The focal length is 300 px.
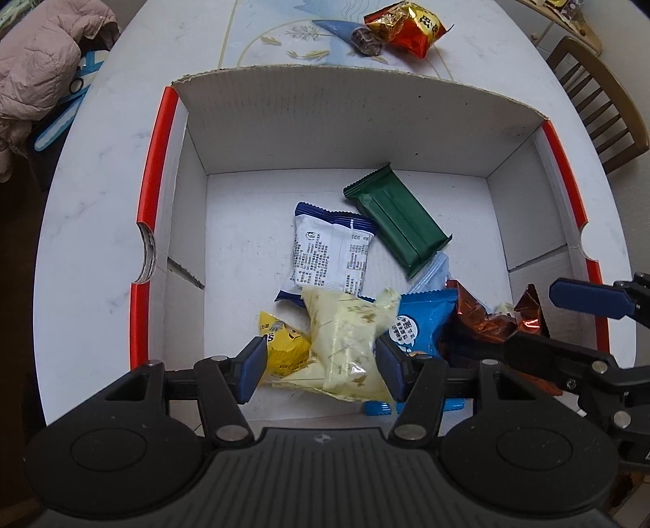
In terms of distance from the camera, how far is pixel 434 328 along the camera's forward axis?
187 millimetres

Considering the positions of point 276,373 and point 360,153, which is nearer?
point 276,373

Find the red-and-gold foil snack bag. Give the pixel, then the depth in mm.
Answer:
[410, 29], 269 mm

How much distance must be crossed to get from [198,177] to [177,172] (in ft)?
0.163

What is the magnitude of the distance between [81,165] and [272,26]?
0.299m

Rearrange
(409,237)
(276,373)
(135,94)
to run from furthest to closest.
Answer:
1. (135,94)
2. (409,237)
3. (276,373)

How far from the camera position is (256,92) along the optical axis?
16.5 centimetres

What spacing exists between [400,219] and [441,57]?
29.4 cm

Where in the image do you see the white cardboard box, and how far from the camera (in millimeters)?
(333, 121), 200 millimeters

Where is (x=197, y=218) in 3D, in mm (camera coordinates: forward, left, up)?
(210, 92, 39)

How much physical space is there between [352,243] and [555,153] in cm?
18.3

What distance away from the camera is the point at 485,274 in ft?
0.822

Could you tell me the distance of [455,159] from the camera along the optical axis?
0.807 ft

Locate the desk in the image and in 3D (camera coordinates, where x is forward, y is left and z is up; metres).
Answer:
(101,202), at (0.228, 0.209, 0.065)

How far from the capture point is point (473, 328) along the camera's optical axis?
179 mm

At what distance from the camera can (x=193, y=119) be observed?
17.5cm

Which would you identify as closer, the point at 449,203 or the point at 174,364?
the point at 174,364

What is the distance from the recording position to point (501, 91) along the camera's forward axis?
0.325 meters

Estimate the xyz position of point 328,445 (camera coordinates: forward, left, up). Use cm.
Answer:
(5.5, -0.1, -3.5)

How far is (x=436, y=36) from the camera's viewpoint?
11.01 inches
